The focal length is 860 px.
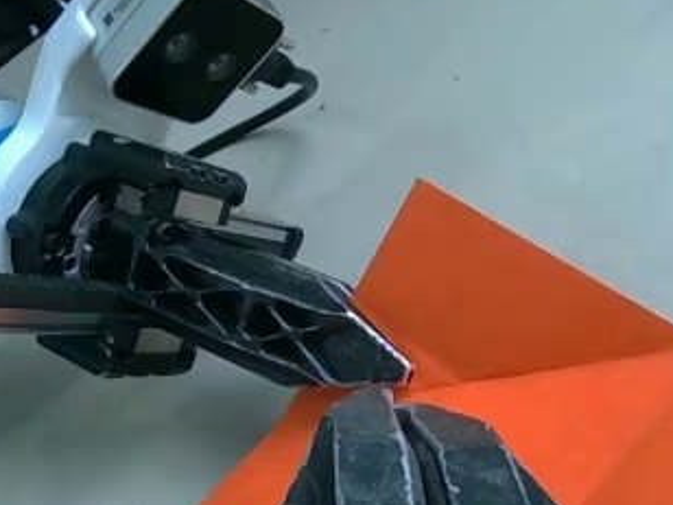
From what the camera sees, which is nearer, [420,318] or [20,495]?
[420,318]

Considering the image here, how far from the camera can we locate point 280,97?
386 millimetres

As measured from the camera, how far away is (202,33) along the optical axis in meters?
0.210

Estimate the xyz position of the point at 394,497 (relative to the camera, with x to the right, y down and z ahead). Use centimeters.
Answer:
(0.5, 2.0, 7.0)

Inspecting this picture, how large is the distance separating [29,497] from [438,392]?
0.477ft

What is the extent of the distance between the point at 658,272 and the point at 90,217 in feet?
0.481

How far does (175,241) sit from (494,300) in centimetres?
8.0

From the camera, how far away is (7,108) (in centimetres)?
25.8

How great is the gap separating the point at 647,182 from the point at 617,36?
0.275ft

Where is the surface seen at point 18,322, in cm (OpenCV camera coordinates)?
(-7.6, 1.7, 20.4)

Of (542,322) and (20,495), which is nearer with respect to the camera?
(542,322)

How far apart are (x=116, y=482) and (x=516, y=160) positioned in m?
0.157

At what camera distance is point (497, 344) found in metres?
0.186

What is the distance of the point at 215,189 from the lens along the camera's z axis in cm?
24.2

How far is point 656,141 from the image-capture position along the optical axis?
0.816 feet

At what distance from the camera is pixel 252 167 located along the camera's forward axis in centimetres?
35.1

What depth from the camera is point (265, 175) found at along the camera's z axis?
13.42 inches

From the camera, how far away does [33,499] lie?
0.846 ft

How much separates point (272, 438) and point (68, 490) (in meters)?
0.080

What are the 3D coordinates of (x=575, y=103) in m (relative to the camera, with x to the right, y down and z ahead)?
(0.078, -0.048, 0.282)
